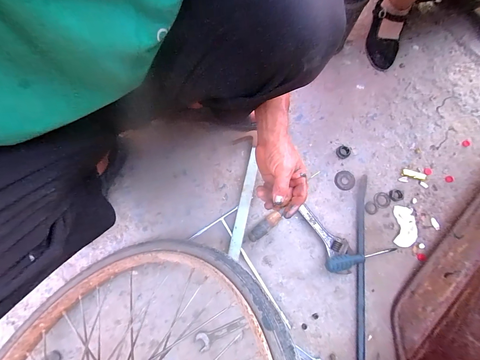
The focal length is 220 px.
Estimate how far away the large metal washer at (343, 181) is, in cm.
58.3
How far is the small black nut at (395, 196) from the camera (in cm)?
57.2
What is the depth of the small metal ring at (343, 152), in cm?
59.7
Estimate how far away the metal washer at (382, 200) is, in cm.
57.3
